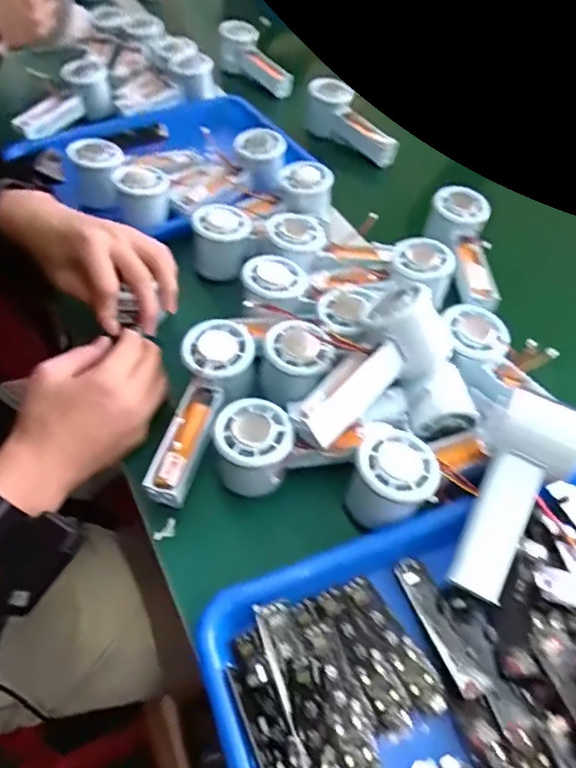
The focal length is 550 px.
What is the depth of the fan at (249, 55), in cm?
88.9
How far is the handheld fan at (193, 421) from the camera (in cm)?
44.0
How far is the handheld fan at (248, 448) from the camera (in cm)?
42.2
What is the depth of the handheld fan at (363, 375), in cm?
42.6
